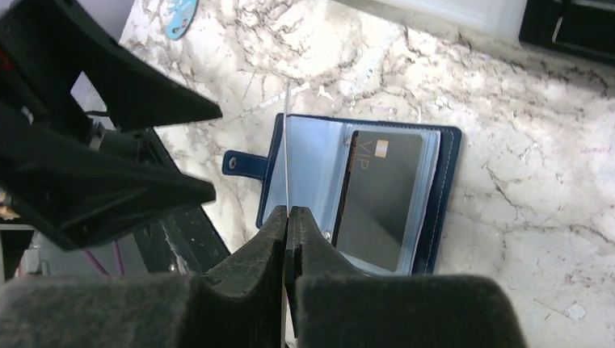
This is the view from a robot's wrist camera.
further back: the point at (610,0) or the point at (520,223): the point at (520,223)
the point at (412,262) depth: 20.9 cm
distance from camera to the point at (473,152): 20.2 cm
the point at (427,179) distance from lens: 20.8 cm
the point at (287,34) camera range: 32.0 cm
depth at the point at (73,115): 21.9 cm
